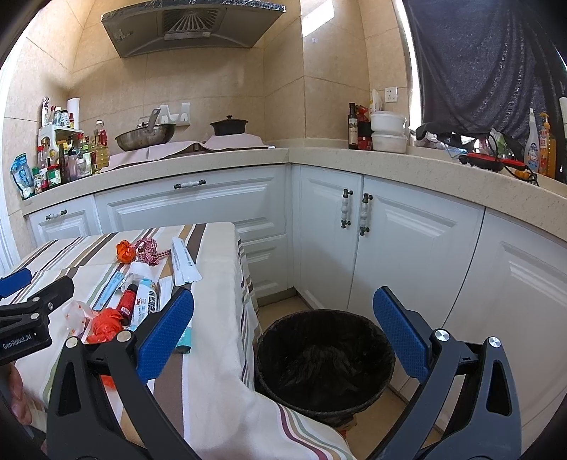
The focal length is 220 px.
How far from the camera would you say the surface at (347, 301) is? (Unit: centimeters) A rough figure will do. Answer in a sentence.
The camera is separated from the surface at (347, 301) by 72 cm.
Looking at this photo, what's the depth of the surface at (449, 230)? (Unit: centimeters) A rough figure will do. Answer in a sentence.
The distance between the lens and the surface at (449, 230) is 36 cm.
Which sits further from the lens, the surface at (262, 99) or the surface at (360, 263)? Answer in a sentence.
For the surface at (360, 263) versus the surface at (262, 99), the deeper object is the surface at (262, 99).
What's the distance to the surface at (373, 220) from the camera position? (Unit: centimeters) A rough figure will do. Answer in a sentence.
The photo places the surface at (373, 220) at a depth of 56 cm.
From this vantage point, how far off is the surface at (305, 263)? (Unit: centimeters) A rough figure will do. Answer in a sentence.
The estimated depth of the surface at (305, 263) from the camera is 96 cm.
